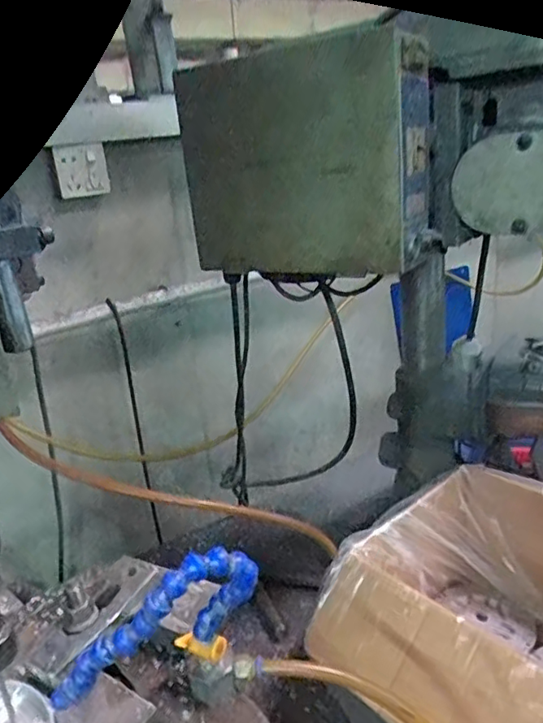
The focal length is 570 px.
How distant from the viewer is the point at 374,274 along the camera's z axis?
72.6 cm

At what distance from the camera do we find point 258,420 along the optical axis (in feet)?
4.599

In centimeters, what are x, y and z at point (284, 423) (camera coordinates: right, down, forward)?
(3.2, 15.7, 144.1)

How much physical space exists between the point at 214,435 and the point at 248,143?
70.9 cm

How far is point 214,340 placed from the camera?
121.1 centimetres

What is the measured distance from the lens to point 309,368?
1.419m

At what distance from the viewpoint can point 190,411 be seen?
1.239 meters

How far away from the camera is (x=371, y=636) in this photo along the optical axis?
0.619 meters

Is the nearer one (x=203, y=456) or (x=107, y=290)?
(x=107, y=290)

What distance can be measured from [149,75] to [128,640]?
4.049ft

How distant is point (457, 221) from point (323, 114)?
0.874ft

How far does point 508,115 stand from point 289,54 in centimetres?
28.0

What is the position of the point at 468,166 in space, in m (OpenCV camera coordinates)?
(0.248, -0.246, 0.719)

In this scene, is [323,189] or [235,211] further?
[235,211]

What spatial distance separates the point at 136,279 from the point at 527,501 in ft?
2.632

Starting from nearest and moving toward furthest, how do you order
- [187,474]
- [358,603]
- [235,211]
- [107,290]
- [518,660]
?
1. [518,660]
2. [358,603]
3. [235,211]
4. [107,290]
5. [187,474]

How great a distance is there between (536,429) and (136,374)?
734 mm

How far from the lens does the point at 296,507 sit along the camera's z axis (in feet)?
3.825

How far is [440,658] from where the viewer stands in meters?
0.572

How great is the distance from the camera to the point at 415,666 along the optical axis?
1.903 feet

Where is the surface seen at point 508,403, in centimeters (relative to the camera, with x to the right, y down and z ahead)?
(33.5, 5.9, 80.7)

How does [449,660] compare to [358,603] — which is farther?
[358,603]

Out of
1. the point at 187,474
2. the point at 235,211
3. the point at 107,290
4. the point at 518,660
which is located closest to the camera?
the point at 518,660
